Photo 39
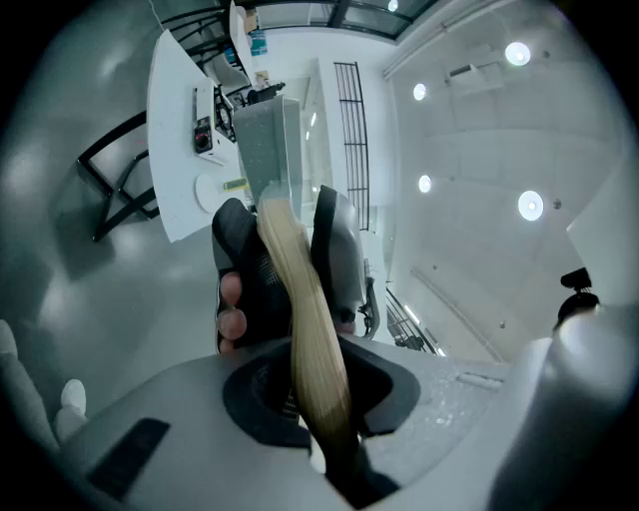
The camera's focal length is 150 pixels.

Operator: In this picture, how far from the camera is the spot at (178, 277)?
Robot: 31 cm
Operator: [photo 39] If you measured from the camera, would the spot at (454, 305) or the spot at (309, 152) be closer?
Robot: the spot at (454, 305)
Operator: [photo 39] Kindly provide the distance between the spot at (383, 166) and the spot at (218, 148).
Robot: 562 cm
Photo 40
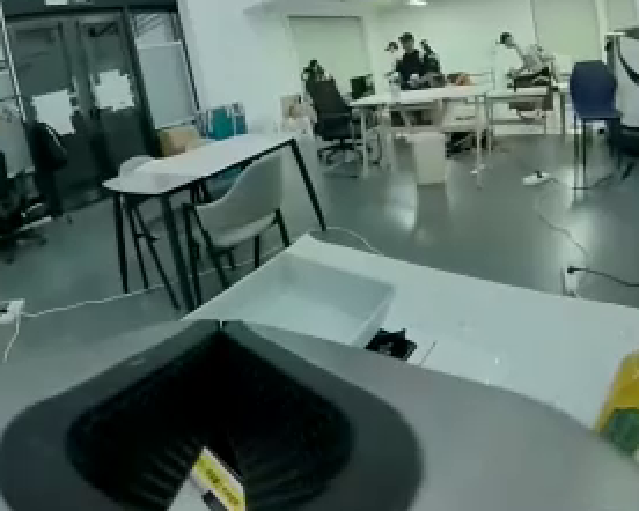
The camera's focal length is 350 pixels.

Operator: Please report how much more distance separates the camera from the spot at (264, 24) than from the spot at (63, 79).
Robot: 175 cm
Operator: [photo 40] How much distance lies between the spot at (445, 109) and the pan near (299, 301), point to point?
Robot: 353 cm
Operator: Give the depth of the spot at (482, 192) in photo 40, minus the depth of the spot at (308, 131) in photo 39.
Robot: -190 cm
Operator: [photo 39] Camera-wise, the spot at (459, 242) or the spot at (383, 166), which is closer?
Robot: the spot at (459, 242)
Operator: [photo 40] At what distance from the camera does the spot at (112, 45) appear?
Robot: 318 cm
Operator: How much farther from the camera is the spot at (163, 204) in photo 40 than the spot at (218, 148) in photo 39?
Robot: 103 cm
